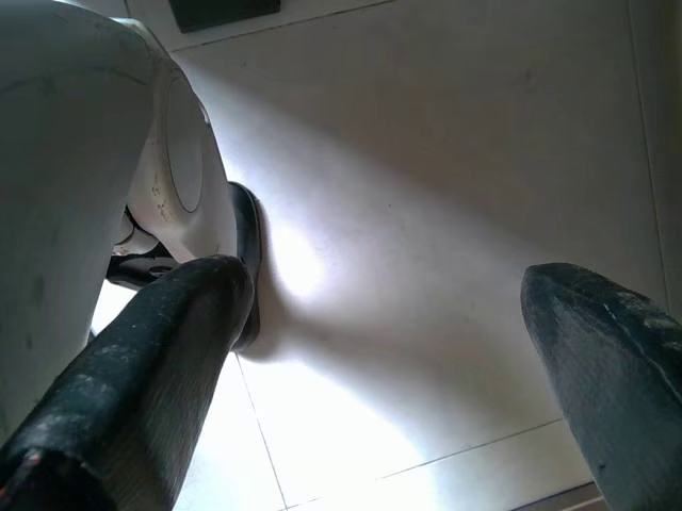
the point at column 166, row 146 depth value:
19.6cm
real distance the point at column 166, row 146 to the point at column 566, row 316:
17.9cm
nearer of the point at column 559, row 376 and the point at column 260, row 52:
the point at column 559, row 376
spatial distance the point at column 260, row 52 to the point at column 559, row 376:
53.8cm
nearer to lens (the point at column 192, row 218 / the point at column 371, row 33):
the point at column 192, row 218
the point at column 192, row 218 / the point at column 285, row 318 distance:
36.6cm
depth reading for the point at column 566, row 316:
8.0cm
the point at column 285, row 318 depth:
57.5cm
